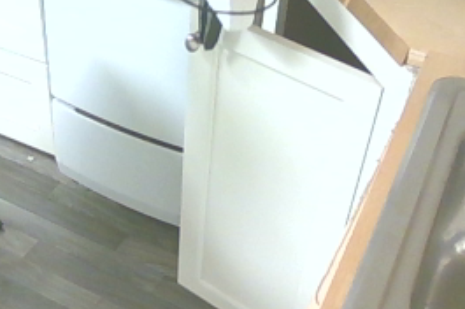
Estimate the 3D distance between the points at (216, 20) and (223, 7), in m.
0.086
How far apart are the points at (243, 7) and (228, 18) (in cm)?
2.4
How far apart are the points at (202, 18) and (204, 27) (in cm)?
1.4
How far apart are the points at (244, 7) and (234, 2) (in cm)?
1.9
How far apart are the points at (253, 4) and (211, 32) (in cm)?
13.7
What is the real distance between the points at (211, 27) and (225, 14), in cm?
9.9
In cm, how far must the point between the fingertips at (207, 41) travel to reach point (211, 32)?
3.0
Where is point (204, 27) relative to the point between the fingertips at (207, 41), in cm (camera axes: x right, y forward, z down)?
-0.6, -2.8, -2.0
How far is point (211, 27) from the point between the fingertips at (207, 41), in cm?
4.2
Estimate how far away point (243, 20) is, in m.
0.961
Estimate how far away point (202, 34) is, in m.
1.088
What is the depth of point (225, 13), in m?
0.968
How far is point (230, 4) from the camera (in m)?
0.940
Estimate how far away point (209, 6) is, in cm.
104.0
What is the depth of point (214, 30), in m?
1.075
